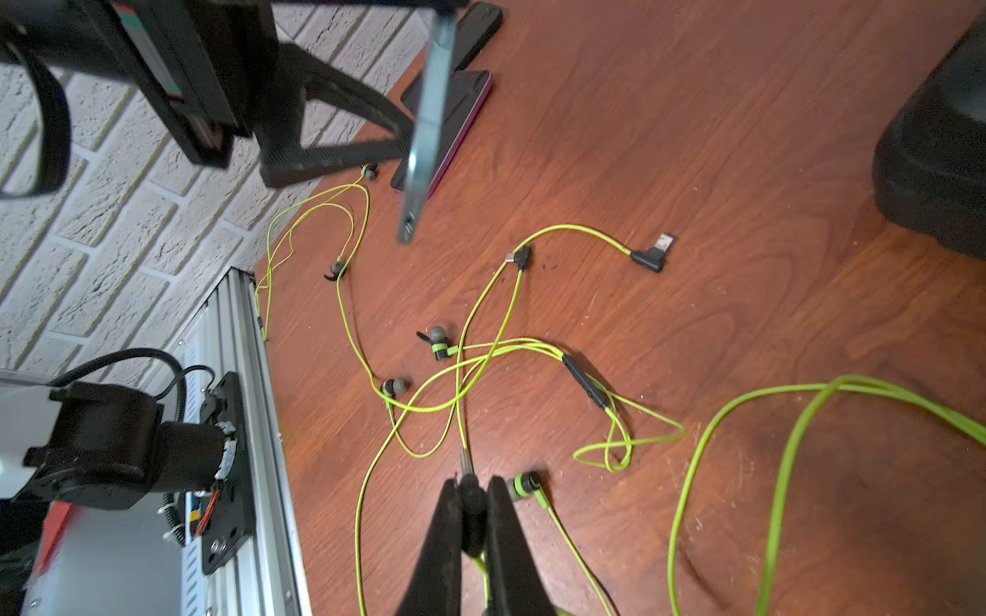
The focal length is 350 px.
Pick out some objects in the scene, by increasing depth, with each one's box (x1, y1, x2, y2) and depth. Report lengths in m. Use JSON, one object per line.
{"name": "green earphones", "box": [507, 471, 550, 509], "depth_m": 0.189}
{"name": "green earphones", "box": [416, 326, 458, 361], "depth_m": 0.259}

